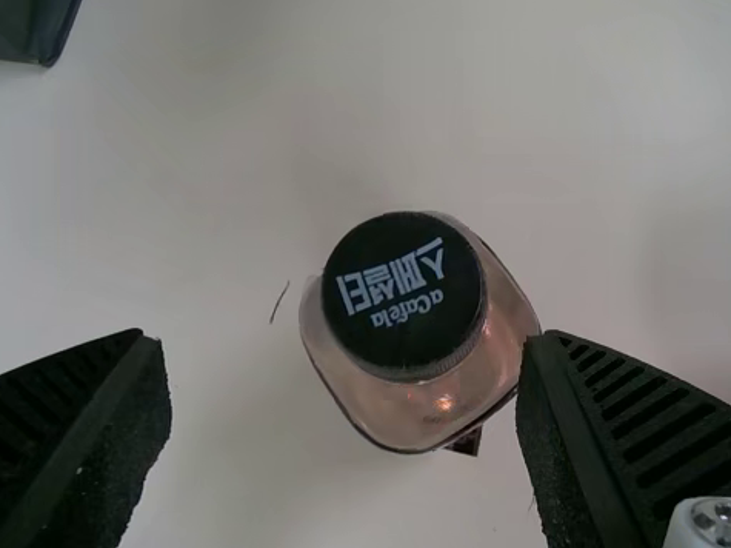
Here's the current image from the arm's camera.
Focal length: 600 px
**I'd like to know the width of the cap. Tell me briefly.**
Roughly 1.4 inches.

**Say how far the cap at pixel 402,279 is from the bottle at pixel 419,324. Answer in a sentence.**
The distance is about 0.4 inches.

